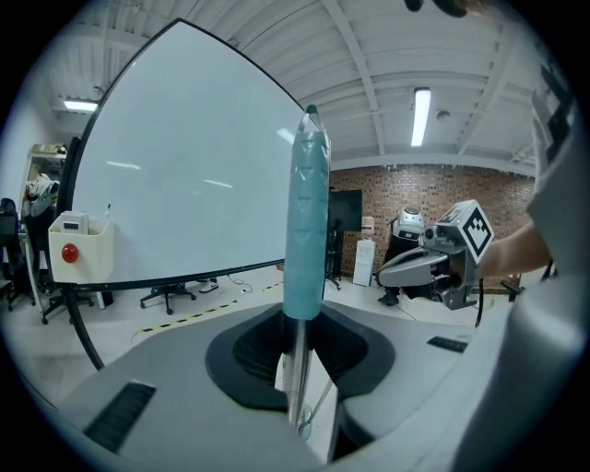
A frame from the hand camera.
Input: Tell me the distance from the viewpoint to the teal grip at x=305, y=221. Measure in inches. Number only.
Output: 2.0
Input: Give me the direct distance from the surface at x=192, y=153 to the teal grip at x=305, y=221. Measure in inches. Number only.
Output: 16.8
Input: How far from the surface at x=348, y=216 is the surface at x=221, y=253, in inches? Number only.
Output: 86.6
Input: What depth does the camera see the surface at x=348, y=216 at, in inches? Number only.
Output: 89.2
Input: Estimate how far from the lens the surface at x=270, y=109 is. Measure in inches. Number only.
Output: 19.1
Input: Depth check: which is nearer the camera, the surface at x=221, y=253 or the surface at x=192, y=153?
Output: surface at x=192, y=153
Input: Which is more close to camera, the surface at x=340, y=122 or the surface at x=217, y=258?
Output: surface at x=217, y=258
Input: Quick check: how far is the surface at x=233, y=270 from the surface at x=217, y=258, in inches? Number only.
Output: 2.9
